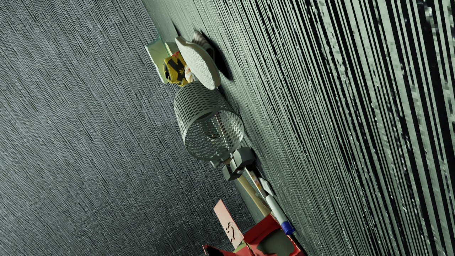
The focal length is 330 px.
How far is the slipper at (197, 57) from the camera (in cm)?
76.9
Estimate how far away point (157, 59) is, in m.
1.257
